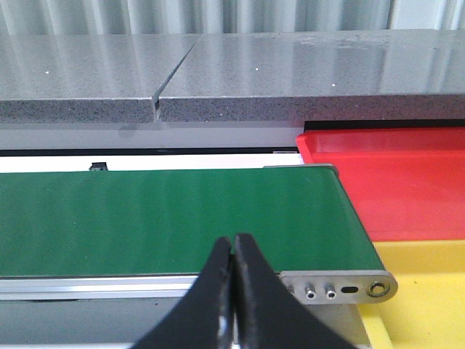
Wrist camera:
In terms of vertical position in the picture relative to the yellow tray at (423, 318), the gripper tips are further up.
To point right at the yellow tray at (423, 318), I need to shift 154 mm to the right and 149 mm down.
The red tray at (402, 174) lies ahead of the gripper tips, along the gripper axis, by 365 mm.
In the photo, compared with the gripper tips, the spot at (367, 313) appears lower.
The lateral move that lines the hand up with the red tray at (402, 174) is 232 mm to the right.
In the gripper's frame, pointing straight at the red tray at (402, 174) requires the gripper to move down.
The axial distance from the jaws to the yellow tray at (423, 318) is 136 mm.
